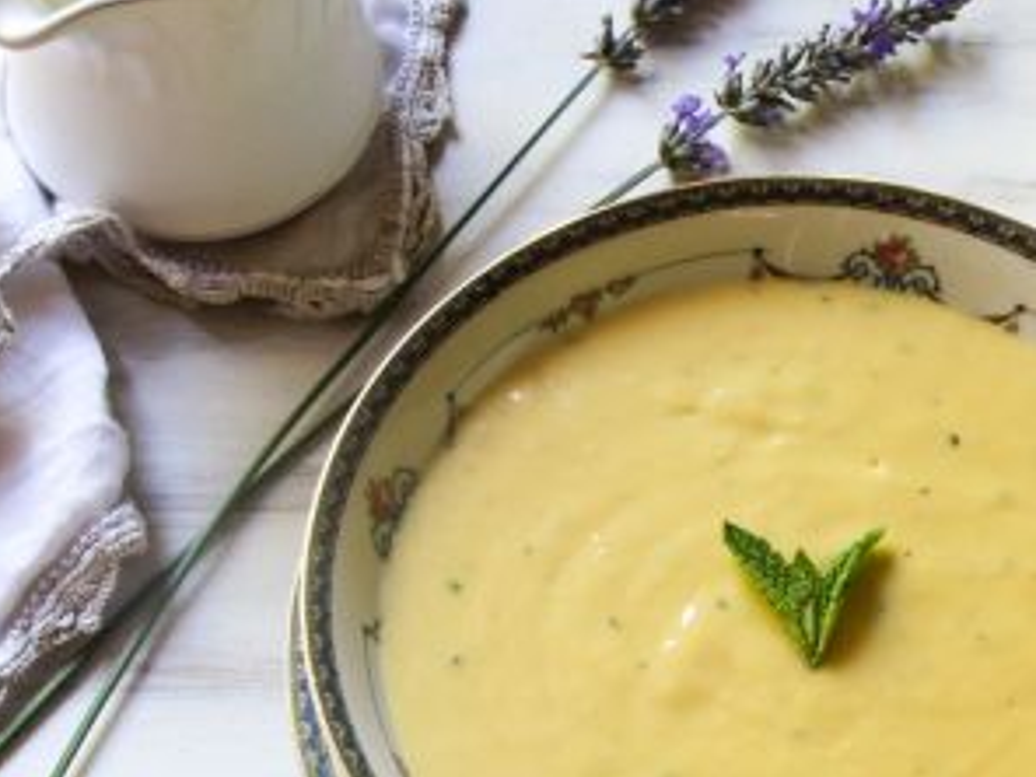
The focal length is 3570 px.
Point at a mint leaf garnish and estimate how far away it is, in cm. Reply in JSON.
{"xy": [803, 586], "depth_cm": 65.4}
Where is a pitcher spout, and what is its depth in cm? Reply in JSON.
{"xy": [29, 1], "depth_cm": 69.4}
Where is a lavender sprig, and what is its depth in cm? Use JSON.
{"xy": [792, 78], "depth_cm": 74.1}
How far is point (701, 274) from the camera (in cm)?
70.1
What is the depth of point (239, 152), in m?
0.71
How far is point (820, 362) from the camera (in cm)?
68.9
